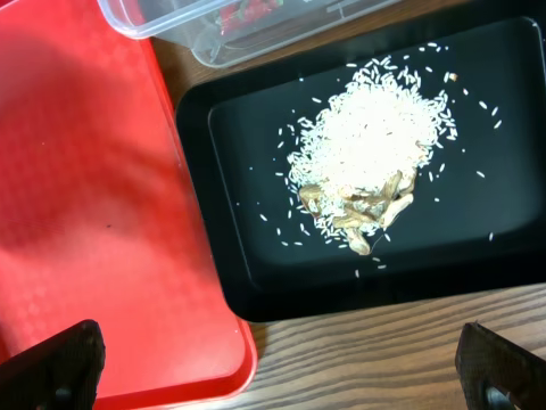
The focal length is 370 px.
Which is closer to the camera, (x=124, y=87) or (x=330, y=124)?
(x=330, y=124)

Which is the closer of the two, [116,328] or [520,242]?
[520,242]

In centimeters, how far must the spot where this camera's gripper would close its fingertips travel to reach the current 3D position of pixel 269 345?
25.7

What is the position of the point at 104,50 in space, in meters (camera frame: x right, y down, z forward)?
(-0.143, -0.131, 0.313)

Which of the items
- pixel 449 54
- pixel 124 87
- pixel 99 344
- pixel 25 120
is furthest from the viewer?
pixel 25 120

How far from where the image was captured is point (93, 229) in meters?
0.35

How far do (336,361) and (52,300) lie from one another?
0.29 metres

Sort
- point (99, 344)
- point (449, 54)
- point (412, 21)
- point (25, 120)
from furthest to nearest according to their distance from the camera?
point (25, 120)
point (449, 54)
point (412, 21)
point (99, 344)

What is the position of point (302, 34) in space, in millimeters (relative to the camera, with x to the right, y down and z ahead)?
(22, -128, 275)

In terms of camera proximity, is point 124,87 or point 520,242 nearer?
point 520,242

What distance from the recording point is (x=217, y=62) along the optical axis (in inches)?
11.46

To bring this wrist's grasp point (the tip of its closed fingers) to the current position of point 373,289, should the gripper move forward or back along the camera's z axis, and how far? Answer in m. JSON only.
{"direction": "forward", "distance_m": 0.198}

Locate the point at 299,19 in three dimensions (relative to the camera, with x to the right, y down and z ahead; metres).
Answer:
(0.020, -0.137, 0.272)

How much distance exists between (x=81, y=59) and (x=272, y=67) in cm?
17.5

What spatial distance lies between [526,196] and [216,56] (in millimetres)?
256

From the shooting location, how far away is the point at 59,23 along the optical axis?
0.32 metres

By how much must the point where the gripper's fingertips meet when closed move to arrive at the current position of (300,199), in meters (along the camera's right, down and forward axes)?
(0.021, -0.039, 0.202)

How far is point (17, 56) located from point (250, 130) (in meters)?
0.23

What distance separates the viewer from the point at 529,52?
0.813ft

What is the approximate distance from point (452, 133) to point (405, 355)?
18.5 cm

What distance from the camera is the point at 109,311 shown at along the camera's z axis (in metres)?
0.36

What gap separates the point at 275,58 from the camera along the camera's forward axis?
0.28 metres

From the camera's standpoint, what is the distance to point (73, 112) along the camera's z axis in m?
0.33

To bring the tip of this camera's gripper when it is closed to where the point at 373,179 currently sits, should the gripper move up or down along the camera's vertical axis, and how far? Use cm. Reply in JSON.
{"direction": "up", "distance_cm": 5.4}

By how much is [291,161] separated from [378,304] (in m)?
0.13

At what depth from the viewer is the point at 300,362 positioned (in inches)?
13.03

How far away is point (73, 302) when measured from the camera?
1.219ft
